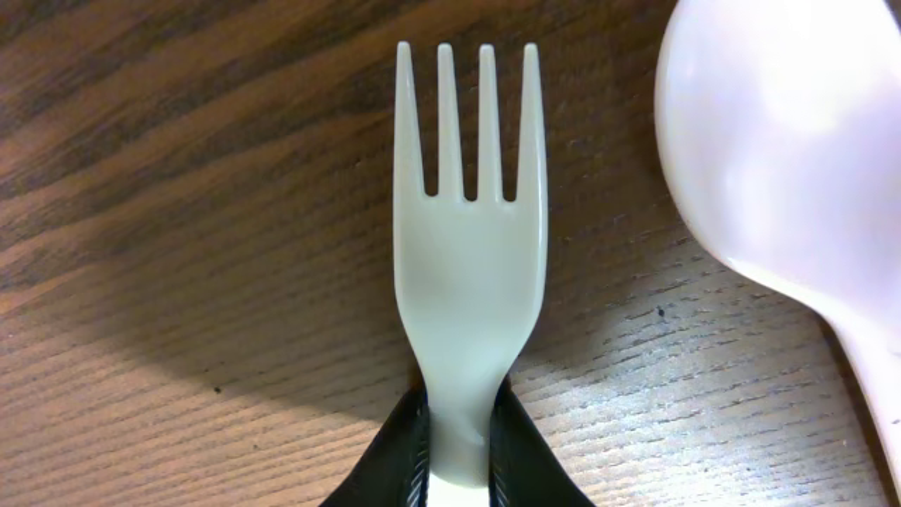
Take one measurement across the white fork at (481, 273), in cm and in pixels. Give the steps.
Physical size ≈ 2.7 cm
Endpoints: (394, 273), (544, 273)
Size in pixels = 544 − 394 = 150 px
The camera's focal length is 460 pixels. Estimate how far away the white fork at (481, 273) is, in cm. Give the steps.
Depth = focal length × physical size ÷ size in pixels = 460 × 2.7 ÷ 150 = 8.3 cm
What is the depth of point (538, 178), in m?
0.076
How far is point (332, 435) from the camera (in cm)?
10.3
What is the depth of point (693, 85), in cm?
6.6
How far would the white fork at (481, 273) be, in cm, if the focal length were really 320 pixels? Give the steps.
Depth = focal length × physical size ÷ size in pixels = 320 × 2.7 ÷ 150 = 5.8 cm
